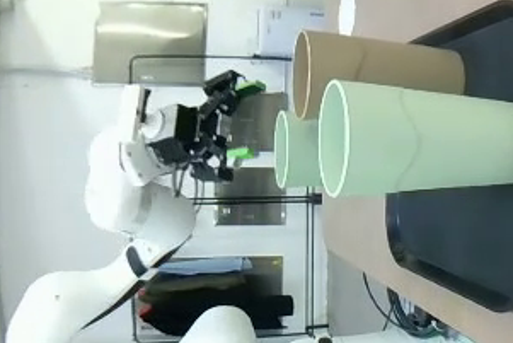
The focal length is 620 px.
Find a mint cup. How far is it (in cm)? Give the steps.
Pixel: (391, 140)
Edge pixels: (426, 93), (426, 188)
Span in pixels = 188 − 93 = 95 px
Physical span ≈ 7.1 cm
Distance = focal length × physical span / span in pixels = 620 × 7.1 / 95 = 46.3 cm
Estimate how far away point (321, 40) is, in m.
0.544
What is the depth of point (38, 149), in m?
3.952
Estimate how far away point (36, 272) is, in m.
3.999
